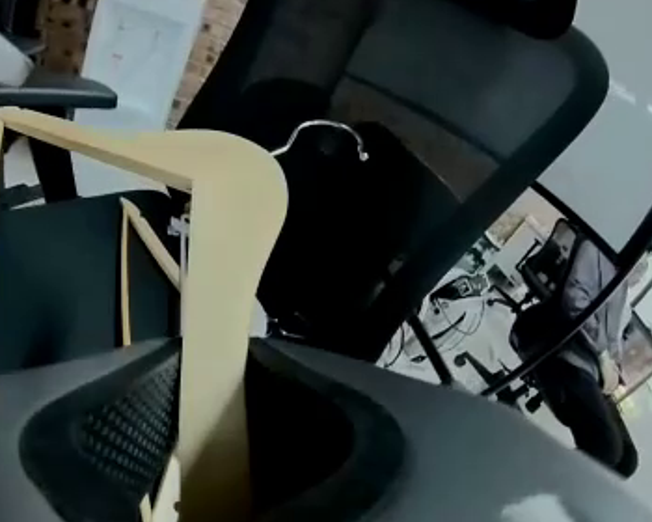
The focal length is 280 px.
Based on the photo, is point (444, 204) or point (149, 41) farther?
point (149, 41)

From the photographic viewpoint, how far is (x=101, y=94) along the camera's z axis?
0.232 meters

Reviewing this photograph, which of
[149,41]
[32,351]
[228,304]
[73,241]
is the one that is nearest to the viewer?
[228,304]

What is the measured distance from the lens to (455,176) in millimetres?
321

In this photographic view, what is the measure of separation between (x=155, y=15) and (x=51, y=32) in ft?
1.998

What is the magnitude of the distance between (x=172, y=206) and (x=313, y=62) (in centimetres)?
33.8

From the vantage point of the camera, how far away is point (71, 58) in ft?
1.960

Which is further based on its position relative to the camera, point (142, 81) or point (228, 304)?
point (142, 81)

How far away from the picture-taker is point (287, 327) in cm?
43.9

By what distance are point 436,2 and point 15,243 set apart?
579 mm

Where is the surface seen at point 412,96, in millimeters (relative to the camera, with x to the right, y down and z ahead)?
(113, -184, 307)

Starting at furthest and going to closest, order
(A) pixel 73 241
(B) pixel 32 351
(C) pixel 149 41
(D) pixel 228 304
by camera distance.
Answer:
1. (C) pixel 149 41
2. (A) pixel 73 241
3. (B) pixel 32 351
4. (D) pixel 228 304

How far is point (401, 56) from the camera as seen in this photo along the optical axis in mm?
295

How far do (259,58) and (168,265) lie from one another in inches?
13.19

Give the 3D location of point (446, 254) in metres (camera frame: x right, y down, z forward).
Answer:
(0.142, -0.005, 0.347)

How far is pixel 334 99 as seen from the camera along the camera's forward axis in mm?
335

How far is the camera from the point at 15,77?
0.219ft

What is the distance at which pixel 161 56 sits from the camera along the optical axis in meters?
0.548

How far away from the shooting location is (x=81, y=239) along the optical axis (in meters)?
0.267

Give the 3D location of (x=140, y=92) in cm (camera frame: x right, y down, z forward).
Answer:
(-50.9, -48.5, 59.0)

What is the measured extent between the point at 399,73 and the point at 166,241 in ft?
1.296

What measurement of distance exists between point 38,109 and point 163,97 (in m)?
0.574
